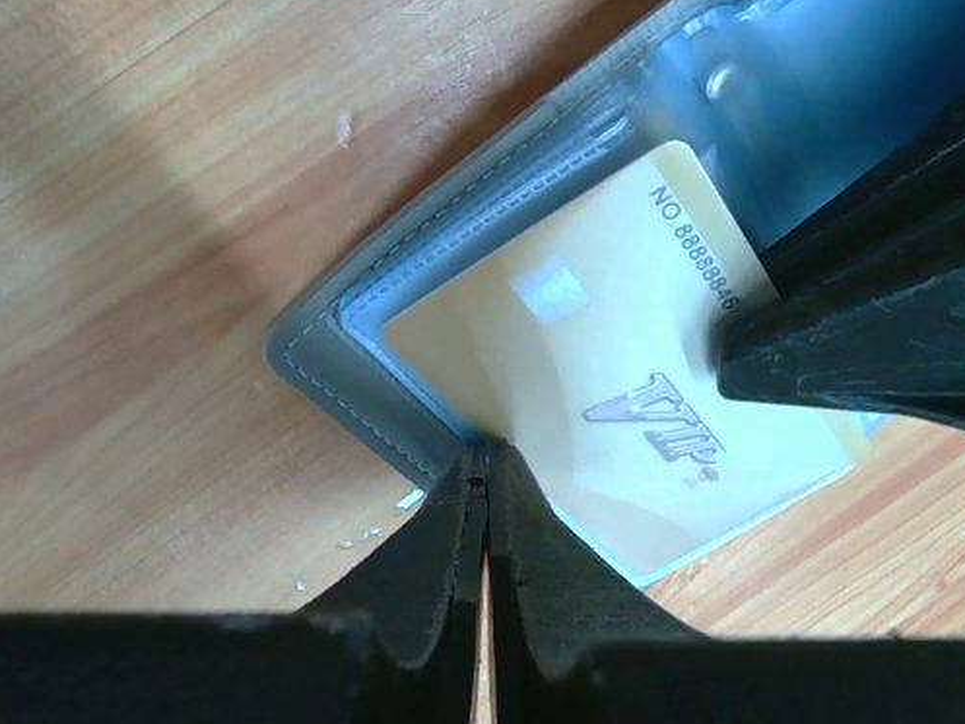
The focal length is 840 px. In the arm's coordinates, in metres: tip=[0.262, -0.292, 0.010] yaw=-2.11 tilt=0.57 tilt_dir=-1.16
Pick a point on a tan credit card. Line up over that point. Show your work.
Tan credit card: pixel (554, 342)
Spot straight below the gripper: (477, 446)
Gap right in the picture ≈ 0.008 m
Gap up in the picture ≈ 0.025 m
Picture right, in the arm's axes = (cos(yaw), sin(yaw)) = (cos(-2.11), sin(-2.11)) = (-0.513, -0.858)
Picture up, in the arm's axes = (-sin(yaw), cos(yaw)) = (0.858, -0.513)
Move = gap right * picture right + gap up * picture up = 0.008 * (-0.513, -0.858) + 0.025 * (0.858, -0.513) = (0.017, -0.020) m
Target = tip + move = (0.262, -0.292) + (0.017, -0.020) = (0.279, -0.312) m
Length of the move = sqrt(0.017^2 + (-0.020)^2) = 0.026 m
Lined up already (within 0.02 m)? 0.026 >= 0.02, so no
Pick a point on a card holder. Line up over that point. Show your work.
Card holder: pixel (800, 61)
Spot straight below the gripper: (477, 446)
Gap right in the picture ≈ 0.050 m
Gap up in the picture ≈ 0.067 m
Picture right, in the arm's axes = (cos(yaw), sin(yaw)) = (cos(-2.11), sin(-2.11)) = (-0.513, -0.858)
Picture up, in the arm's axes = (-sin(yaw), cos(yaw)) = (0.858, -0.513)
Move = gap right * picture right + gap up * picture up = 0.050 * (-0.513, -0.858) + 0.067 * (0.858, -0.513) = (0.032, -0.077) m
Target = tip + move = (0.262, -0.292) + (0.032, -0.077) = (0.294, -0.369) m
Length of the move = sqrt(0.032^2 + (-0.077)^2) = 0.083 m
Lined up already (within 0.02 m)? 0.083 >= 0.02, so no
